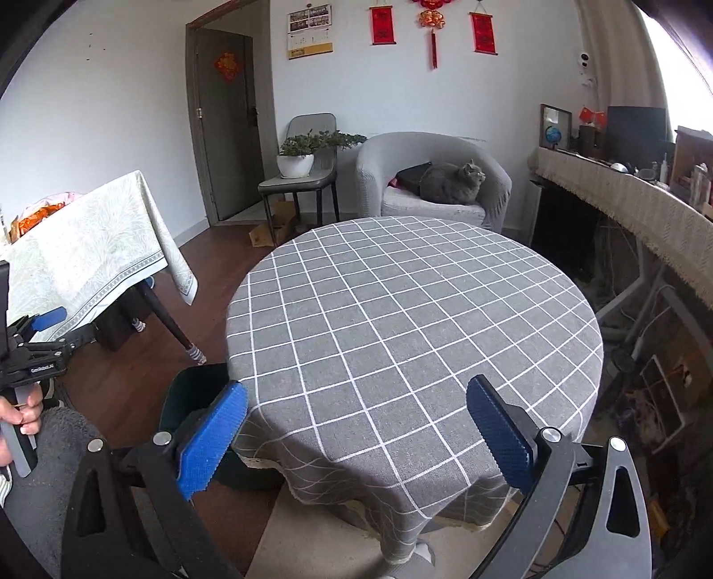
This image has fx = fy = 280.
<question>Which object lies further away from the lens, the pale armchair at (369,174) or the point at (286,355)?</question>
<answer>the pale armchair at (369,174)</answer>
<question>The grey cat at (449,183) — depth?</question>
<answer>105.8 cm</answer>
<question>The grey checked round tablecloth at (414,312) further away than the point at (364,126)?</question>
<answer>no</answer>
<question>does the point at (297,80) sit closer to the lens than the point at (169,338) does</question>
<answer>no</answer>
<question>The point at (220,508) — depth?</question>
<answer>48.4 cm</answer>
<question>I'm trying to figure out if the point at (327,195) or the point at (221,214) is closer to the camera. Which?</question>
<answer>the point at (327,195)</answer>
